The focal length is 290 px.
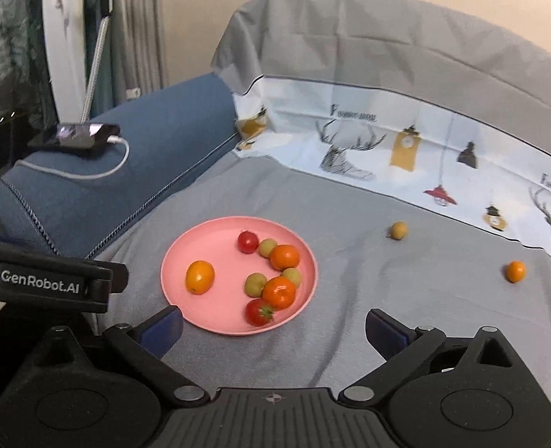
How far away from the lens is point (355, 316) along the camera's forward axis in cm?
32.3

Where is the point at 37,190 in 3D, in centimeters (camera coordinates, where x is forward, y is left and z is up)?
(26.2, 29.0, 4.6)

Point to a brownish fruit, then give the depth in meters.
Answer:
(398, 230), 0.436 meters

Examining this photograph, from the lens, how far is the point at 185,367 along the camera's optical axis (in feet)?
0.872

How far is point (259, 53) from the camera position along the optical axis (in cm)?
62.9

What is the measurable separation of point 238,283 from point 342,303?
133 millimetres

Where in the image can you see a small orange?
[516,271]

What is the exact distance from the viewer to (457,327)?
1.011ft

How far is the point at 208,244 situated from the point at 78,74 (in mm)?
965

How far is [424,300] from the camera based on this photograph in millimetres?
344

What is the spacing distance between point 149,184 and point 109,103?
22.60 inches

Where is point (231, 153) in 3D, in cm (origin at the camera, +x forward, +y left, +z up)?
(63.3, 9.9, 15.9)

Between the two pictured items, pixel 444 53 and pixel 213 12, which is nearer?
pixel 444 53

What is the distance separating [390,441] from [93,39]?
1.057m

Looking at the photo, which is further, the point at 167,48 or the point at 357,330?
the point at 167,48

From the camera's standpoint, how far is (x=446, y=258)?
16.07 inches

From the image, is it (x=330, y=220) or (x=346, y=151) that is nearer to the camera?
(x=330, y=220)

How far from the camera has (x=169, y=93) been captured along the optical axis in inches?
20.94

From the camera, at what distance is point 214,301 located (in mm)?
331

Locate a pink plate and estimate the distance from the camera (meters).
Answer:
(185, 250), 0.382 meters
